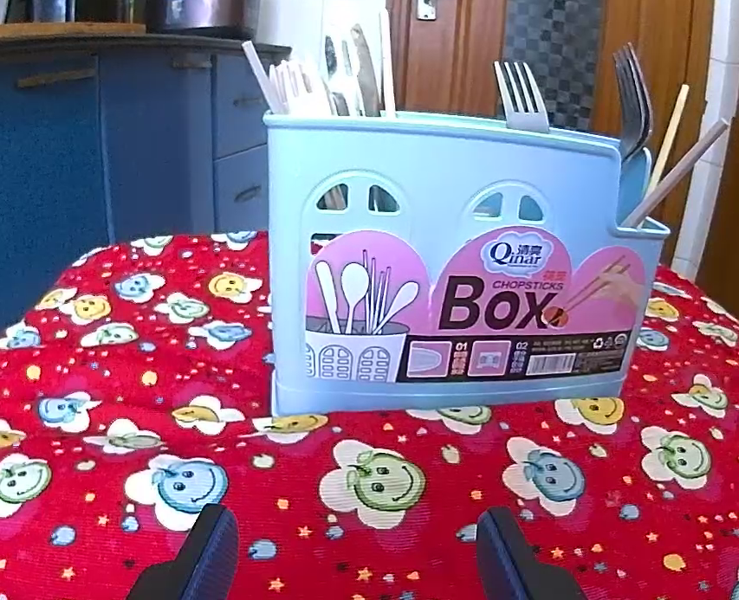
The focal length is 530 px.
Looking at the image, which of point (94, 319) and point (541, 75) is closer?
point (94, 319)

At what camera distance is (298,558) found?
0.545 ft

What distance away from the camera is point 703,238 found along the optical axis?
1.311 meters

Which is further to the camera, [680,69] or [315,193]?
[680,69]

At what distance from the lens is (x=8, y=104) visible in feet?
1.645

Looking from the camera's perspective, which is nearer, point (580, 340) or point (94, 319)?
point (580, 340)

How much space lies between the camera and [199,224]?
1.083 meters

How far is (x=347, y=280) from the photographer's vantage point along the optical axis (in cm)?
21.5

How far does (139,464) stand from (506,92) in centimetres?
24.6

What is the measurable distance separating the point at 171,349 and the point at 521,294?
199 millimetres

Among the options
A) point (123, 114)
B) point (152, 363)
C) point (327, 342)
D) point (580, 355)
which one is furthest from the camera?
point (123, 114)

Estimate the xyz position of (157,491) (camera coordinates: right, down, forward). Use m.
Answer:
(-0.079, 0.069, 0.177)

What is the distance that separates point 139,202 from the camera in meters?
0.841

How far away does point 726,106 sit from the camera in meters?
1.139

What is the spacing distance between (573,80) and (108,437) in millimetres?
1383

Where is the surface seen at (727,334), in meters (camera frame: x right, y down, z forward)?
(0.286, 0.017, 0.360)

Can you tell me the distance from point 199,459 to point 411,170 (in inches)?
5.47

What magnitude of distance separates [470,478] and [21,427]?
22.3 centimetres

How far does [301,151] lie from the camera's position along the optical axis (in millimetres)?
196

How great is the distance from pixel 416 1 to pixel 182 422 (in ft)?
4.305

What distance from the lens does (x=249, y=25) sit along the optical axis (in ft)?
3.806

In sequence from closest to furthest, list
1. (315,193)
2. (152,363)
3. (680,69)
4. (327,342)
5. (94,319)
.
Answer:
(315,193), (327,342), (152,363), (94,319), (680,69)

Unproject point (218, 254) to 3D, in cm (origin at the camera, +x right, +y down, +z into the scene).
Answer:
(-12.4, -4.0, 43.0)
